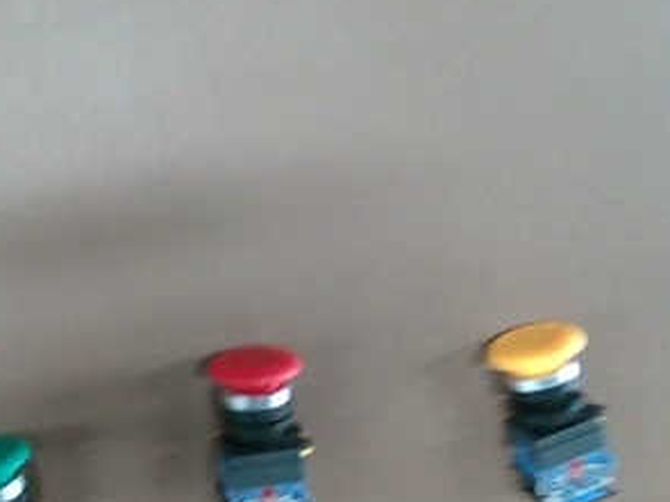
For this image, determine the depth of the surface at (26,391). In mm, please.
Maybe 357 mm.
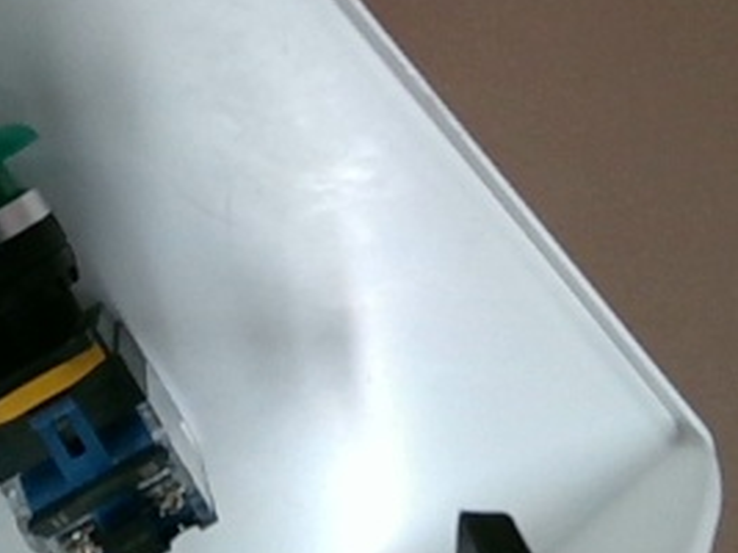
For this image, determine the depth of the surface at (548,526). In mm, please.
Maybe 244 mm.
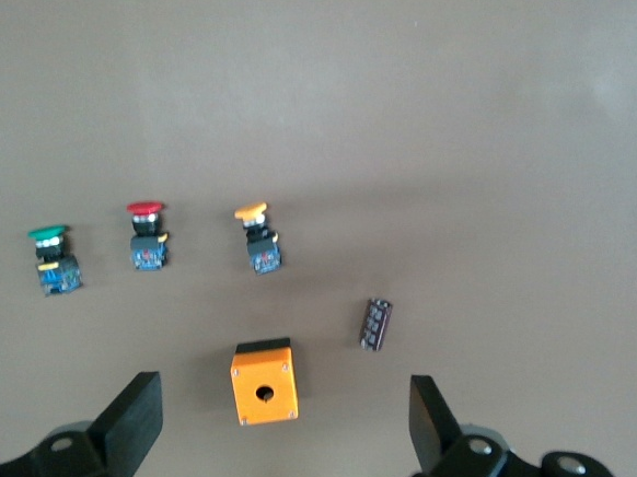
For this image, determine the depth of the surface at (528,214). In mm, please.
Maybe 541 mm.
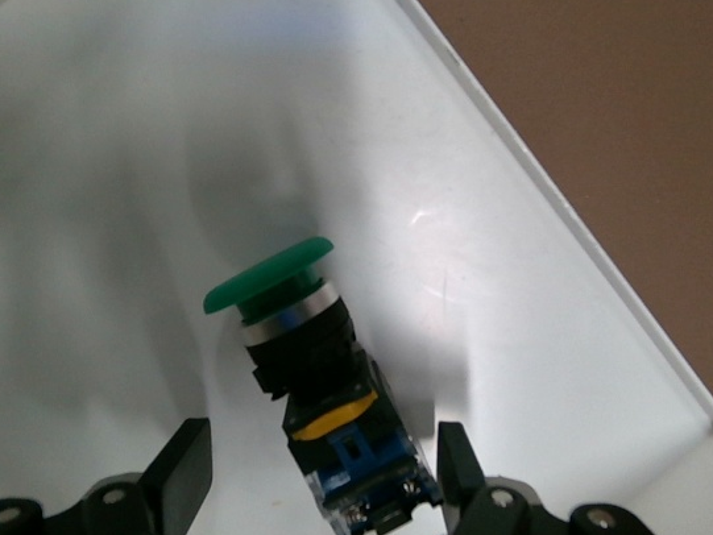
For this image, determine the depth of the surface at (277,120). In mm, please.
Maybe 162 mm.
